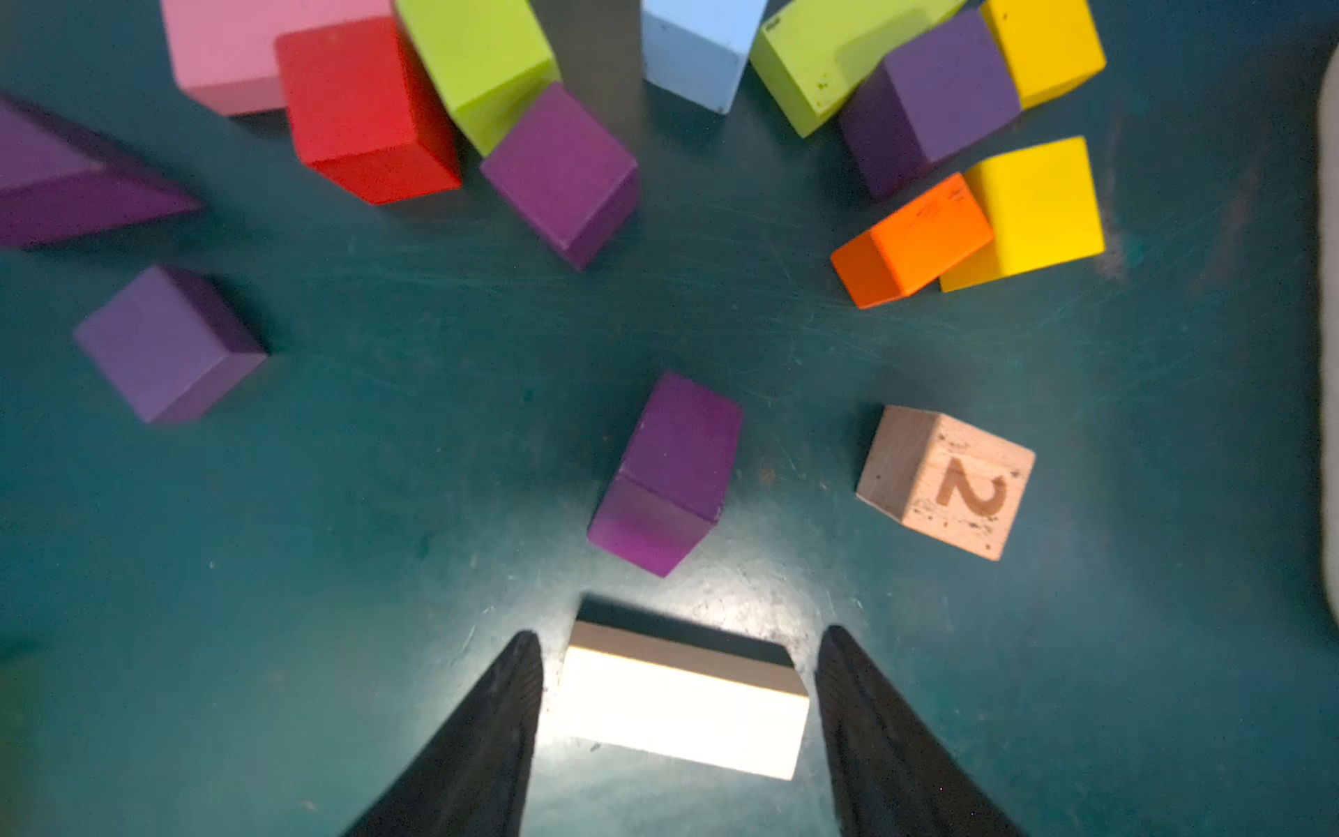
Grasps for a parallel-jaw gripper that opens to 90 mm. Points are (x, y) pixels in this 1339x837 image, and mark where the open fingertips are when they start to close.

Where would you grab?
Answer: [[591, 434], [740, 513]]

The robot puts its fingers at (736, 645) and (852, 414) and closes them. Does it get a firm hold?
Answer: No

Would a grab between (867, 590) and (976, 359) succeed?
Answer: Yes

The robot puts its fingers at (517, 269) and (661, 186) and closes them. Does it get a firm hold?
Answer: Yes

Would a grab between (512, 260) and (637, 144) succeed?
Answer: Yes

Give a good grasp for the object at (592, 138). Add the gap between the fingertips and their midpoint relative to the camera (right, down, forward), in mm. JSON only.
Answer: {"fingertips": [[474, 259], [673, 144]], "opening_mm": 69, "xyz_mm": [-29, -55, 144]}

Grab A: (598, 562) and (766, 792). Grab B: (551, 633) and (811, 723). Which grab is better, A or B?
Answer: B

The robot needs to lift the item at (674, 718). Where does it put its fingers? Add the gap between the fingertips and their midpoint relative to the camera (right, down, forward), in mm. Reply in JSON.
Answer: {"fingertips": [[663, 768], [696, 610]], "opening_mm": 49, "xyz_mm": [3, 89, 151]}

